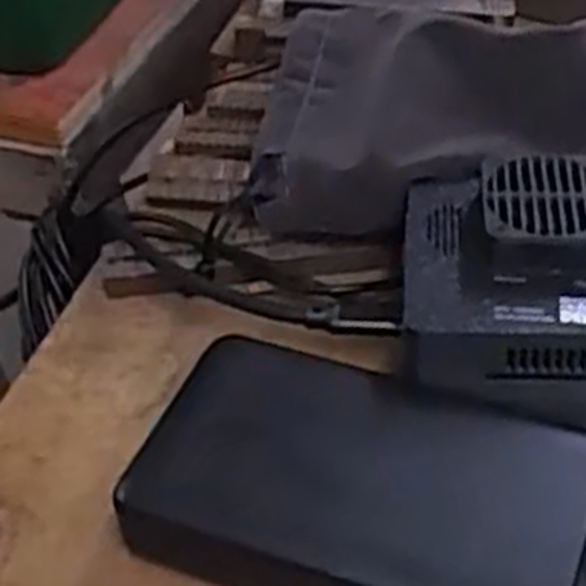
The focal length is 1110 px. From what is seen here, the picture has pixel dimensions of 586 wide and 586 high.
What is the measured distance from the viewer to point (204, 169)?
41.9cm

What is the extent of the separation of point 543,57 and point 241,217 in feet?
0.391

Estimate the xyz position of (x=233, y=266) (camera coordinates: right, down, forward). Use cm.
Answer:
(-2.0, -1.0, 39.4)

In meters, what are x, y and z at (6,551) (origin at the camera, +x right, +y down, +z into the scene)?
(-0.082, 0.074, 0.329)

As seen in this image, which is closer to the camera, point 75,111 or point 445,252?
point 445,252

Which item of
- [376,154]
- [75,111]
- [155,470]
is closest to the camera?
[155,470]

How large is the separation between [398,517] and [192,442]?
0.215 ft

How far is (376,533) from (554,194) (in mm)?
119

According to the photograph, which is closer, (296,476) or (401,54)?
(296,476)

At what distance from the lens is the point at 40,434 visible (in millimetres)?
359

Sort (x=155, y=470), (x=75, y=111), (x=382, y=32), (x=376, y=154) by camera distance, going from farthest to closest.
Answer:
(x=75, y=111)
(x=382, y=32)
(x=376, y=154)
(x=155, y=470)

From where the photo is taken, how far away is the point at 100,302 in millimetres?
397

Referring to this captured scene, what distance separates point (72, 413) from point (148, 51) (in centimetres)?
27.1

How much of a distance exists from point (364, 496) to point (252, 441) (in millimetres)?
37

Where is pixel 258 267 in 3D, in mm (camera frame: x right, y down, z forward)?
(-12, -9, 395)

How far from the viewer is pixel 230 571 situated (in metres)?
0.307

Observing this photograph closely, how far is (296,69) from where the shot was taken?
0.406 metres

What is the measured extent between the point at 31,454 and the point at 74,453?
0.013 metres

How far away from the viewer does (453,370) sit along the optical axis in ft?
1.084

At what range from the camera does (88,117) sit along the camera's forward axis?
1.797ft

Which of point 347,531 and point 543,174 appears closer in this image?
point 347,531

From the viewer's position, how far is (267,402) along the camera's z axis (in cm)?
32.8

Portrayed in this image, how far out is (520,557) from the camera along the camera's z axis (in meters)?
0.283
